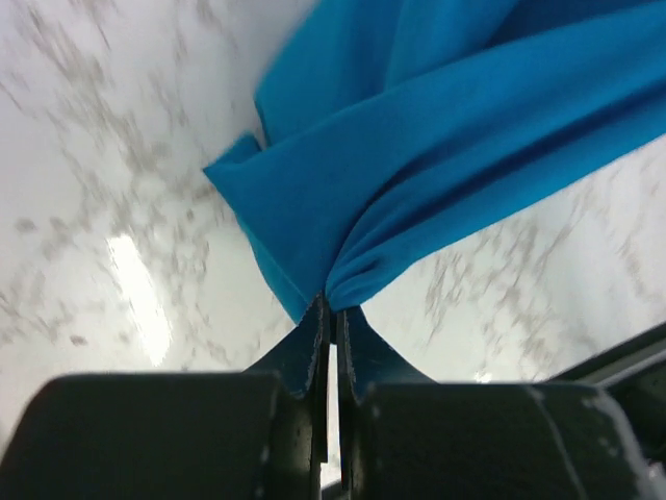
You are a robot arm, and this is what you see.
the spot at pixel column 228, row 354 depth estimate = 34.5 cm
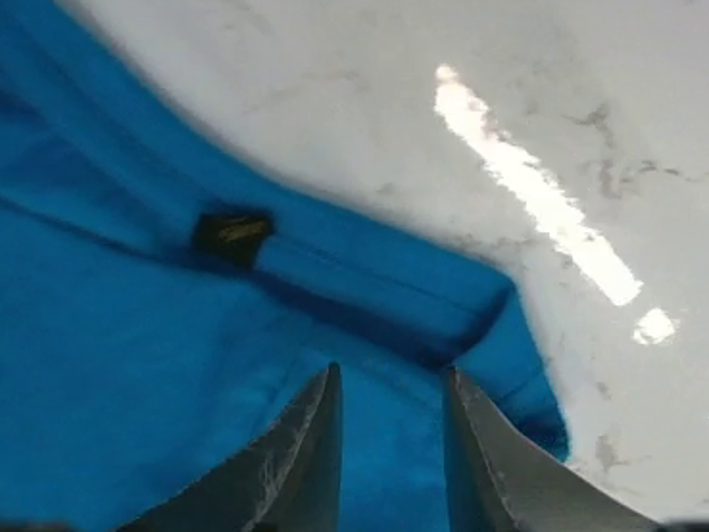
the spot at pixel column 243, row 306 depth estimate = 19.6 cm
